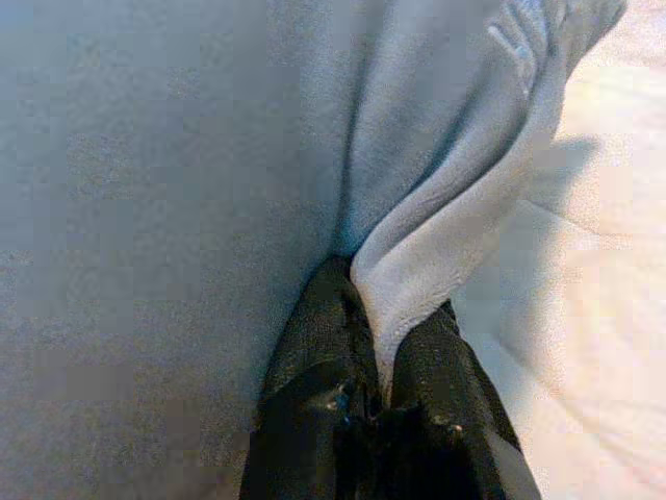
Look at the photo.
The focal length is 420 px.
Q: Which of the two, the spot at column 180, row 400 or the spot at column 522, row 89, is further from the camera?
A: The spot at column 522, row 89
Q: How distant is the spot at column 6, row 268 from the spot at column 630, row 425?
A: 8.5 inches
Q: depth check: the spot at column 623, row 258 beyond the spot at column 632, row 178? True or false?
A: False
